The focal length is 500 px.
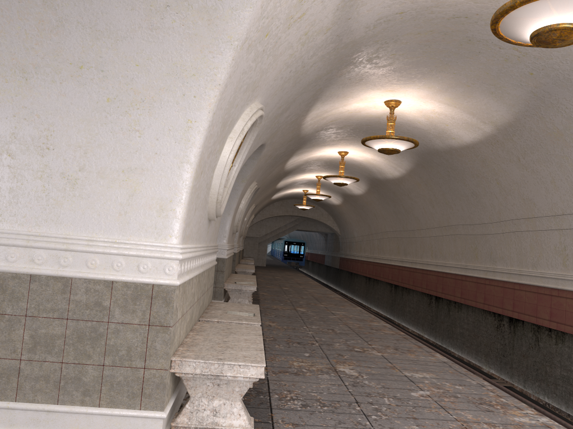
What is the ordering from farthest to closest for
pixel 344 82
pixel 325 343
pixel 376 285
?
1. pixel 376 285
2. pixel 344 82
3. pixel 325 343

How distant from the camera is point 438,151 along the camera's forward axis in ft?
34.9

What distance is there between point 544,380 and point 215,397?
744cm

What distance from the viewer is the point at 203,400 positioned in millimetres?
3244

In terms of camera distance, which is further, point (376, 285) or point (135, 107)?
point (376, 285)

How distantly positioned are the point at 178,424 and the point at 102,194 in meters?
1.55

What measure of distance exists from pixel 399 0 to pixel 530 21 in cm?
142

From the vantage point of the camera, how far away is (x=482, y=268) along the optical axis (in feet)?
36.0

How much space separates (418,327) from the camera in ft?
49.2

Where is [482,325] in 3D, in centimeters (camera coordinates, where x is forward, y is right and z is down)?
(1101, 434, 248)

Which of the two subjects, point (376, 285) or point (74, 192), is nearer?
point (74, 192)

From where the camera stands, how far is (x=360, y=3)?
452 centimetres

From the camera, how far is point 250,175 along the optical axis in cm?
884

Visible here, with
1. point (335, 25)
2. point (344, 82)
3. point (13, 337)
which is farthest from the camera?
point (344, 82)

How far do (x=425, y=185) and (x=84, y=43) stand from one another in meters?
11.0

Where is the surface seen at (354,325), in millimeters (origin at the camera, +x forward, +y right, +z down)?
(8765, 1201, 1962)

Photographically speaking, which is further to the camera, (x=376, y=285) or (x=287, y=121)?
(x=376, y=285)

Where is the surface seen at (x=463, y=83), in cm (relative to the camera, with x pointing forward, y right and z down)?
(745, 266, -197)

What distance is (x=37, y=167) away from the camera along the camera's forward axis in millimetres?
3102

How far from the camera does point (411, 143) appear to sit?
8523 millimetres

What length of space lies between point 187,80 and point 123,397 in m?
1.99

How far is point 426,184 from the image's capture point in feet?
41.8

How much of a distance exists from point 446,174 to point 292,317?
501cm
